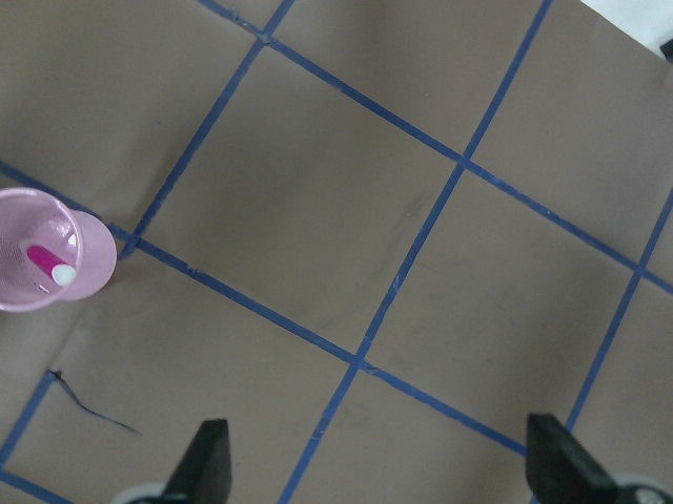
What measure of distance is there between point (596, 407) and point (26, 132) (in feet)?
2.107

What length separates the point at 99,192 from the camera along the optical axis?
464mm

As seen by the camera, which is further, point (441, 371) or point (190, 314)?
point (441, 371)

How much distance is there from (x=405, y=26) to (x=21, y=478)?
0.578 meters

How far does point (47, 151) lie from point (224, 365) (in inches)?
10.33

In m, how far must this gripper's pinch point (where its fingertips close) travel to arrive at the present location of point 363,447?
0.357

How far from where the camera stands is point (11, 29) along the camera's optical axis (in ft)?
1.507

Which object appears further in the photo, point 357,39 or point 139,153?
point 357,39

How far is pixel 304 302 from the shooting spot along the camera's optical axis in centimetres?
48.8

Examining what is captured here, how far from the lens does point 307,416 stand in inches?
18.98

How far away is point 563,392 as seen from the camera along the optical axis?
0.525 meters

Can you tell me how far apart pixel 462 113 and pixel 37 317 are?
46.7 centimetres

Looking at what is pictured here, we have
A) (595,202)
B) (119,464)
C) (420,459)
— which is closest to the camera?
(119,464)

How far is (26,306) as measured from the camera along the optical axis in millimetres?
358

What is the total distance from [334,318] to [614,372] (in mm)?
316

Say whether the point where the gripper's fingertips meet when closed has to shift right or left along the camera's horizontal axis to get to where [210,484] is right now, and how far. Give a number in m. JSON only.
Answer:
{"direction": "left", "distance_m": 0.044}

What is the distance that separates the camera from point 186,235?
18.67 inches

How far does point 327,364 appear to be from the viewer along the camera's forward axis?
0.488m

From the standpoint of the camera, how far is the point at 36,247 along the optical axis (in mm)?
412

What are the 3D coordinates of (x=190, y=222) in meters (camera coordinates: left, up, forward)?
(0.144, 0.029, 0.475)

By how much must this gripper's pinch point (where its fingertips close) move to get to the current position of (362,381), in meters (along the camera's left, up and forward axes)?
(-0.012, -0.073, 0.332)

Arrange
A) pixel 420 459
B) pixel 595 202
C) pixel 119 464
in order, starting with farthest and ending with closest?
pixel 595 202 > pixel 420 459 > pixel 119 464

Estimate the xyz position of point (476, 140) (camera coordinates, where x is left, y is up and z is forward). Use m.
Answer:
(-0.149, 0.121, 0.526)

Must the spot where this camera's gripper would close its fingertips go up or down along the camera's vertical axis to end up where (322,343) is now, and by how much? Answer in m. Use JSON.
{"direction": "down", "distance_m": 0.034}

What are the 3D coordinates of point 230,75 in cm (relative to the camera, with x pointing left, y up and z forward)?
(10.8, 17.7, 48.9)

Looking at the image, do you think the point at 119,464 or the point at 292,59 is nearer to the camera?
the point at 119,464

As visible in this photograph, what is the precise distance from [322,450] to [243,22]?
0.437m
